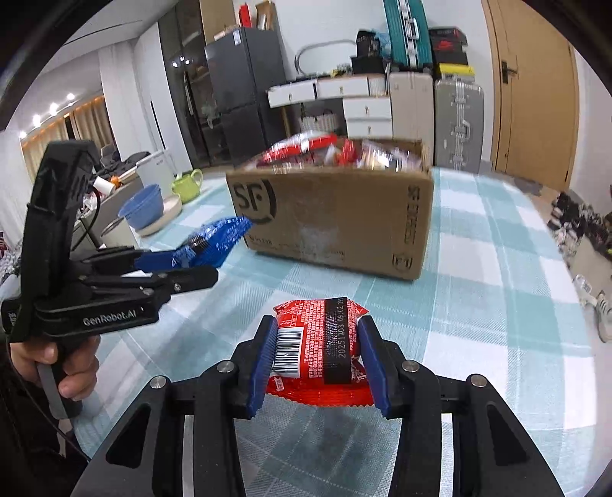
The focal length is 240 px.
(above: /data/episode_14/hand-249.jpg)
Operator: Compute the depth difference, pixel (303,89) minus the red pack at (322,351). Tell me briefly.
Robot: Pixel (303,89) sits 67.7 inches further back.
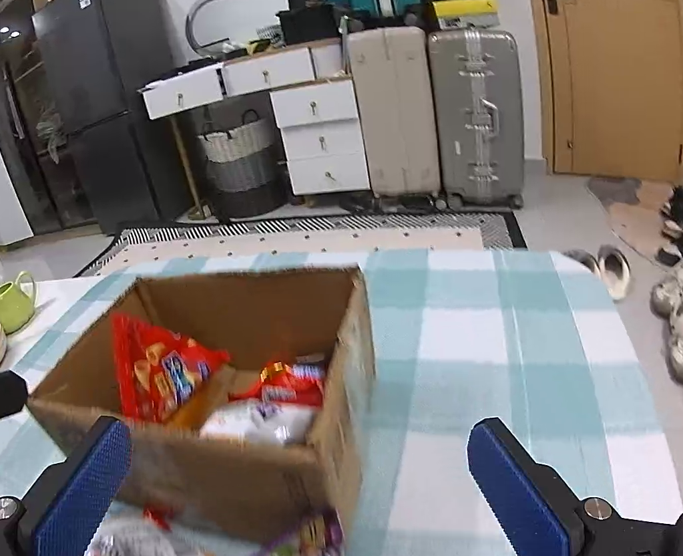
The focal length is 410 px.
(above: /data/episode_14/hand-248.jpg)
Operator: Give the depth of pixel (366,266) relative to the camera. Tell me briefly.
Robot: The camera is 23.0 inches from pixel (366,266).
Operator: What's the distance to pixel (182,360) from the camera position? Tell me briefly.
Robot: Maybe 13.1 inches.
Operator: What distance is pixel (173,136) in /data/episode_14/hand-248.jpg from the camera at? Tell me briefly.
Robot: It's roughly 103.5 inches from the lens.
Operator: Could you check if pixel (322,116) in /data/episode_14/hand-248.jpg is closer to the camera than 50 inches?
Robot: No
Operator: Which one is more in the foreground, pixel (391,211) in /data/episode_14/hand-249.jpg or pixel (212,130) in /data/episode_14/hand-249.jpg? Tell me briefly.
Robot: The closer one is pixel (391,211) in /data/episode_14/hand-249.jpg.
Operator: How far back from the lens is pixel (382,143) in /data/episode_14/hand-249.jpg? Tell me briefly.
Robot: The depth is 12.9 inches.
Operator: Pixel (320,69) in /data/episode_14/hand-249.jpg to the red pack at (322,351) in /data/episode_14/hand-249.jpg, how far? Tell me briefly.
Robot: Approximately 121.1 inches.
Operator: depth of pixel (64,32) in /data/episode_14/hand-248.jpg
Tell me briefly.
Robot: 77.3 inches.
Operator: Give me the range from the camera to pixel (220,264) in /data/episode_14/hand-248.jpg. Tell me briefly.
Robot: 28.0 inches, roughly.
